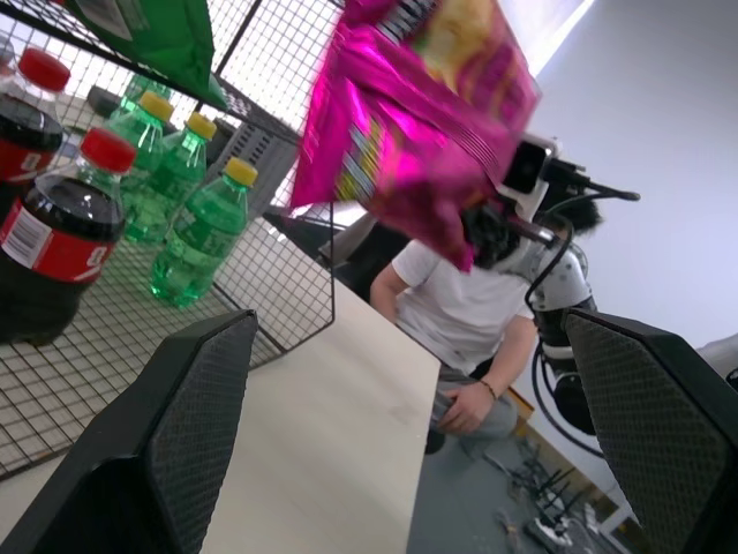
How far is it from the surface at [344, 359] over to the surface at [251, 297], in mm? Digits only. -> 143
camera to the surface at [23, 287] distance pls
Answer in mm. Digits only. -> 277
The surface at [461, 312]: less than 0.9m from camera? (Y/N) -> N
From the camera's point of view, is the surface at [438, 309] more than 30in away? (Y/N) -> Y
